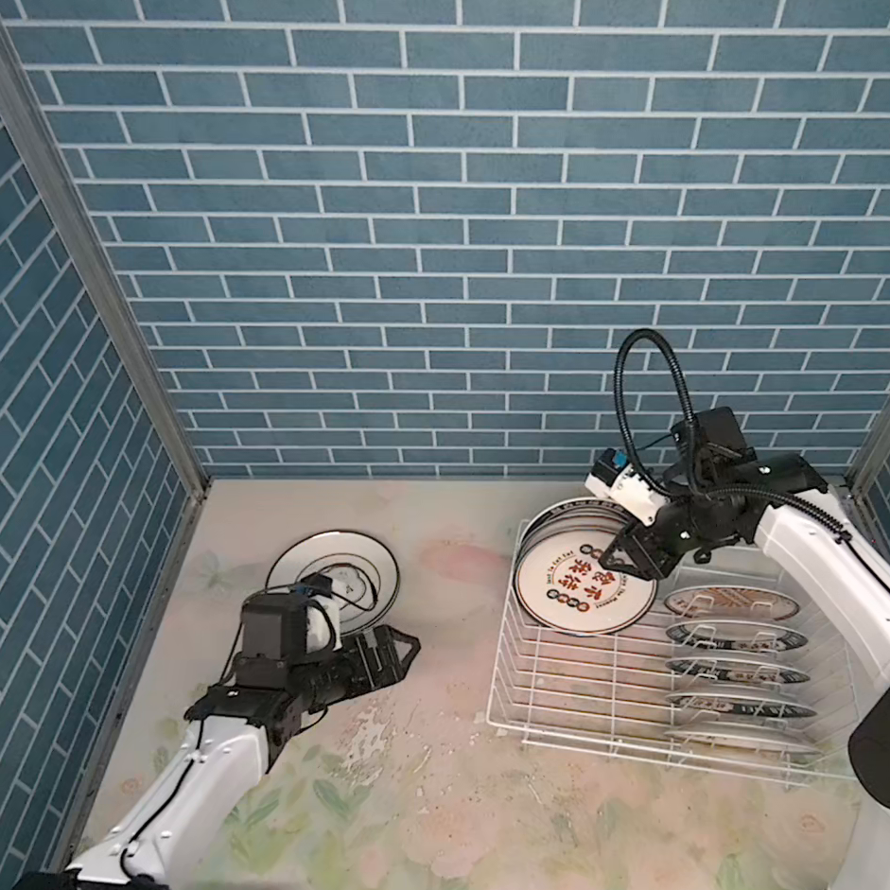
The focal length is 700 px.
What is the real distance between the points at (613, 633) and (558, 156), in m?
0.627
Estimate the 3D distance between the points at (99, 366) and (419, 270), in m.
0.473
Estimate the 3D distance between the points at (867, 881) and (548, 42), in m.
0.899
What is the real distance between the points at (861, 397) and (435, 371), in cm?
69.6
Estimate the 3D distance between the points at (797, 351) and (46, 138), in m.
1.039
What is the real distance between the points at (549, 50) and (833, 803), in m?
0.956
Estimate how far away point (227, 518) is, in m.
1.183
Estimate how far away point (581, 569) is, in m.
0.965
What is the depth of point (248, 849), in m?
0.837
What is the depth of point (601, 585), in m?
0.981
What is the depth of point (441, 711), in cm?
95.3
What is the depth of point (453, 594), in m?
1.087
